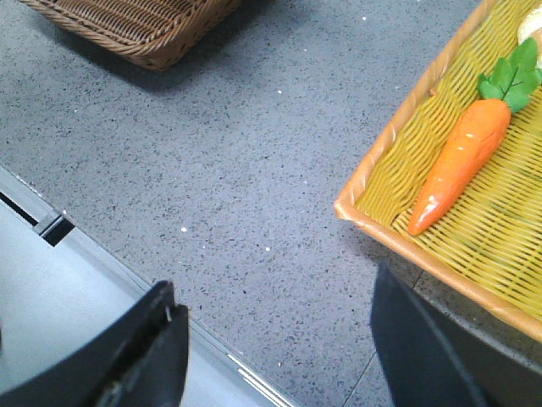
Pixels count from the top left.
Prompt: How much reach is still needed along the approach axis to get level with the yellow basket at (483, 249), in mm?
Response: 190 millimeters

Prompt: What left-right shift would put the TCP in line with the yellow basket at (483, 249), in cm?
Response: right 16.0 centimeters

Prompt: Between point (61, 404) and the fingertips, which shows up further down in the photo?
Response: point (61, 404)

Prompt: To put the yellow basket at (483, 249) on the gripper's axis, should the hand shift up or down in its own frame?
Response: down

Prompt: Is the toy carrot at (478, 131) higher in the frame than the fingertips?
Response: yes

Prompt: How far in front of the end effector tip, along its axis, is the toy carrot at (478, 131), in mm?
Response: 236 millimeters

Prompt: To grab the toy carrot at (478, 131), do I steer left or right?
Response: right

